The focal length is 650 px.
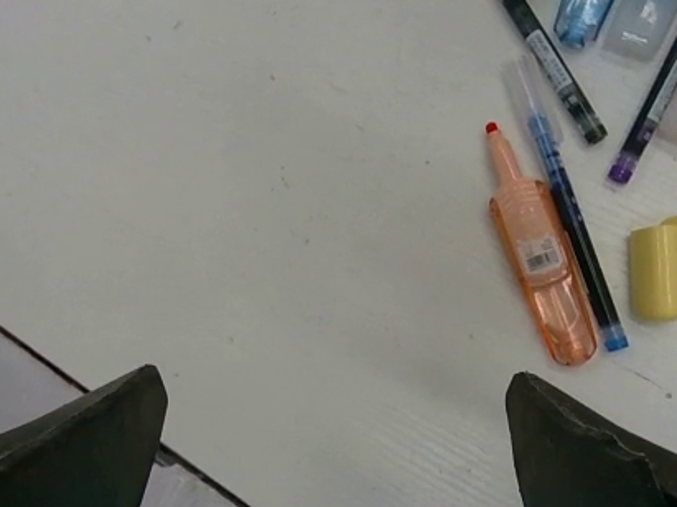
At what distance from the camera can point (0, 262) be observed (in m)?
0.39

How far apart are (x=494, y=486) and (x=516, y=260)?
0.345 feet

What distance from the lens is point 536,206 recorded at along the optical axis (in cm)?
28.8

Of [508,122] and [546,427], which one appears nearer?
[546,427]

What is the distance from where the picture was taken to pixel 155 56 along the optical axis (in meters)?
0.38

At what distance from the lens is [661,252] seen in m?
0.26

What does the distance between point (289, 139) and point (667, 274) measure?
19.3 cm

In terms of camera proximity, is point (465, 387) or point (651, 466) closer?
point (651, 466)

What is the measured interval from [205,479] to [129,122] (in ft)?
0.67

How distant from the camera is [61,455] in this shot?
9.9 centimetres

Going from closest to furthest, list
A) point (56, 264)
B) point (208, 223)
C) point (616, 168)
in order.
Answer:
1. point (616, 168)
2. point (208, 223)
3. point (56, 264)

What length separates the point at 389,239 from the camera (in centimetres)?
32.0

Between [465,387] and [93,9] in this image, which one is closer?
[465,387]

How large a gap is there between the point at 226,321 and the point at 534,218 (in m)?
0.17

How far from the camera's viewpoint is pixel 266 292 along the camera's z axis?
13.27 inches

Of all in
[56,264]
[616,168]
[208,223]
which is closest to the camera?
[616,168]

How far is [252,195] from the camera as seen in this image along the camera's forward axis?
346 millimetres

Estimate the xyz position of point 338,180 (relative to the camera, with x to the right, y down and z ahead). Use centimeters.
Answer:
(0.0, -3.6, 33.2)

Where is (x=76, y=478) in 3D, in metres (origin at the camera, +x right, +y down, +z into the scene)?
(-0.043, 0.037, 0.104)

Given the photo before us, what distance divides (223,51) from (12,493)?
31.0cm

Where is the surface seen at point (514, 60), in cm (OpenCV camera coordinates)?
(8.3, -9.0, 31.0)

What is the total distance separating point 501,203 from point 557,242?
0.03 meters

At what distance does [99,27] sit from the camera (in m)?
0.39
